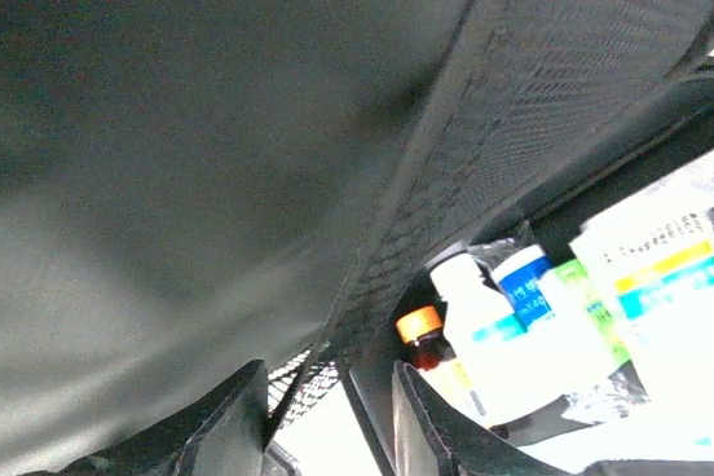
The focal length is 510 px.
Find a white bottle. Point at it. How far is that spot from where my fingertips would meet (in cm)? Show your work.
Where the fingertips would meet: at (331, 371), depth ≈ 14.9 cm
White bottle: at (484, 330), depth ≈ 29.5 cm
Forward = object depth - fingertip depth = 29.5 - 14.9 = 14.6 cm
Right of the fingertips ≈ 8.4 cm
Down from the fingertips ≈ -0.5 cm
Straight-line distance = √(forward² + right² + down²) = √(14.6² + 8.4² + (-0.5)²) = 16.9 cm
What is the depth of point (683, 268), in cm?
23.0
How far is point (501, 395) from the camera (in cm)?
29.6
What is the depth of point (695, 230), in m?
0.226
